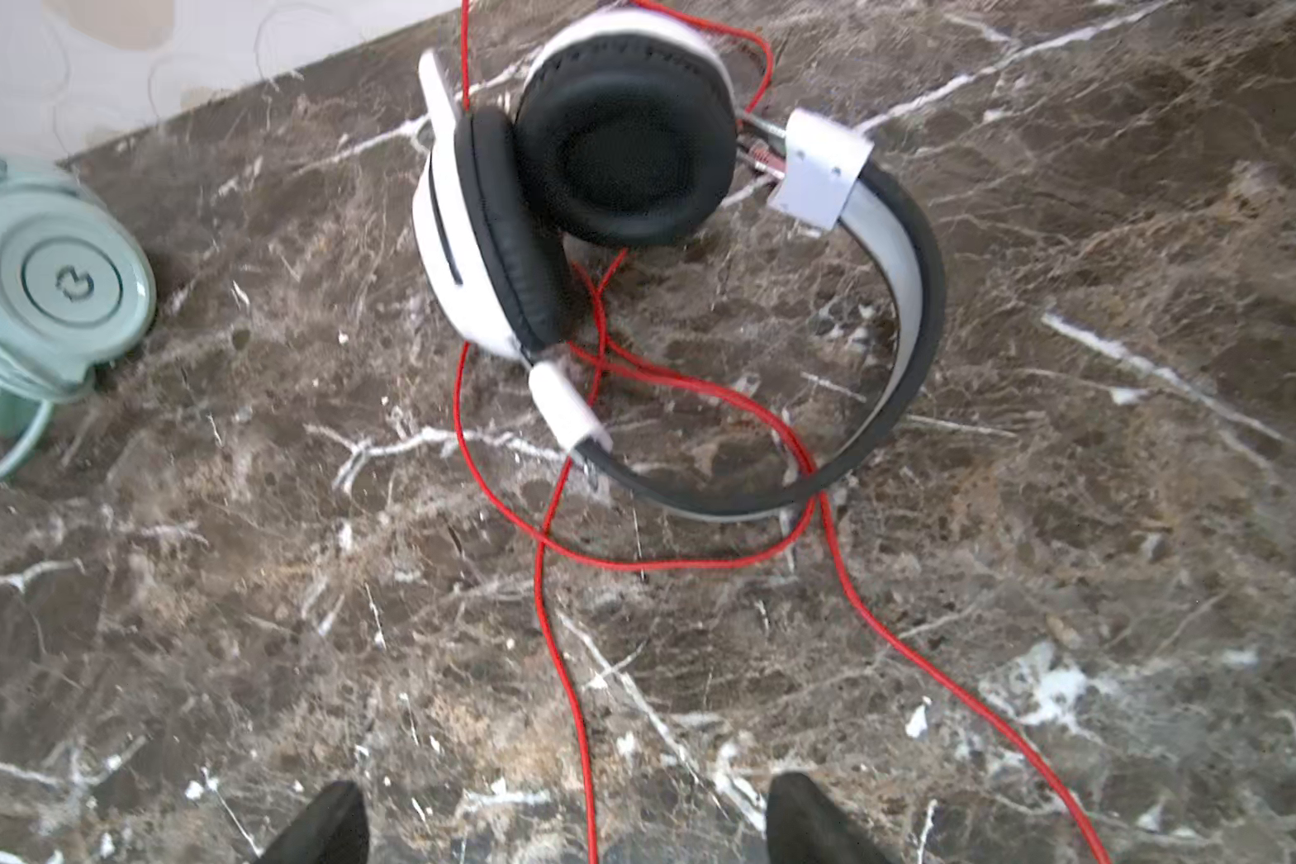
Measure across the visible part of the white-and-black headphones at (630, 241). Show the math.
Actual span ≈ 22.3 cm
Opposite edges: (429, 112), (901, 415)
Span in pixels = sqrt((901 - 429)^2 + (415 - 112)^2) = 561 px
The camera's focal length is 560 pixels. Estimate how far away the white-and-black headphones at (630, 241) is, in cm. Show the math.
Depth = focal length * actual span / span in pixels = 560 * 22.3 / 561 = 22.3 cm
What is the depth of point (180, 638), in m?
0.327
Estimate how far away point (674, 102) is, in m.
0.215
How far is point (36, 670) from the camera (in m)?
0.356
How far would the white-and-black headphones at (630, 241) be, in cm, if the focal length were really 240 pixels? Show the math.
Depth = focal length * actual span / span in pixels = 240 * 22.3 / 561 = 9.5 cm
